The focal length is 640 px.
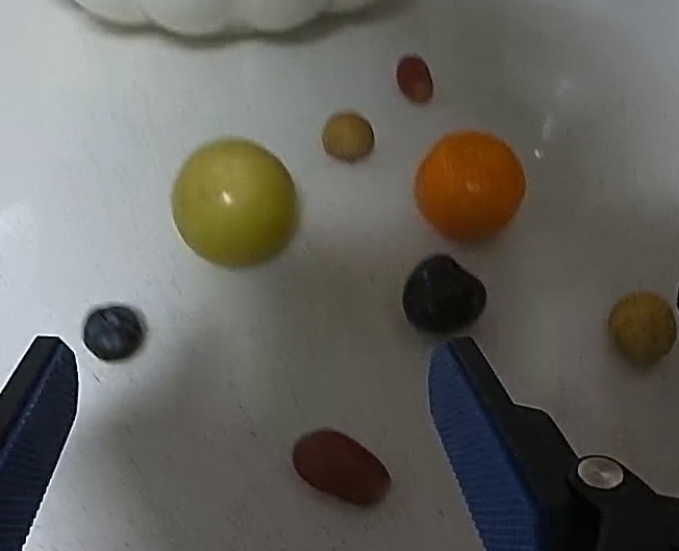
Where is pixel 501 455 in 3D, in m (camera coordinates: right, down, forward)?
(0.023, 0.026, 0.088)

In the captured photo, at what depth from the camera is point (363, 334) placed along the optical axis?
9.33 inches

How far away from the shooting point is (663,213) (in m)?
0.28

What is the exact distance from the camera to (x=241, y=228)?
0.23 metres

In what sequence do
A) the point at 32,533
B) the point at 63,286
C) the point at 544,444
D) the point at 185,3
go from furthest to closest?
the point at 185,3
the point at 63,286
the point at 32,533
the point at 544,444

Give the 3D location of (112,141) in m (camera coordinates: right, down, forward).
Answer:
(-0.110, -0.064, 0.292)

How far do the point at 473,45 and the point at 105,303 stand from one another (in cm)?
25.3

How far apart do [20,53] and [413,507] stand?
33.0 cm

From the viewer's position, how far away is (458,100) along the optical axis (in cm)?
32.2

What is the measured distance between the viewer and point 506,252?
0.26 m

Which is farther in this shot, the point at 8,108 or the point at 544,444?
the point at 8,108

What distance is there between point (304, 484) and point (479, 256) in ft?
0.39

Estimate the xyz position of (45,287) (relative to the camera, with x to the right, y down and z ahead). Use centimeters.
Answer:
(-11.8, 0.8, 24.0)

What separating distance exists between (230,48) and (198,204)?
156mm

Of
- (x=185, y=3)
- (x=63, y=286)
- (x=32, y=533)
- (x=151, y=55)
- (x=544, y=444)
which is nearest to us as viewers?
(x=544, y=444)

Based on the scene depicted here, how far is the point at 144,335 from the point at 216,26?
17.6 centimetres

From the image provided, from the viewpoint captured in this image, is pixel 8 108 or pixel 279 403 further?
pixel 8 108

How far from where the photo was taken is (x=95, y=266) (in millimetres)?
248

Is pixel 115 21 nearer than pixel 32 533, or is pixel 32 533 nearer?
pixel 32 533

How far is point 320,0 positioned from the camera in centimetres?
30.5

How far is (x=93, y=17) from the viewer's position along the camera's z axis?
1.179ft

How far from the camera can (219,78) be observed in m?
0.32

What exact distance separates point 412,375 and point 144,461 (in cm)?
9.8
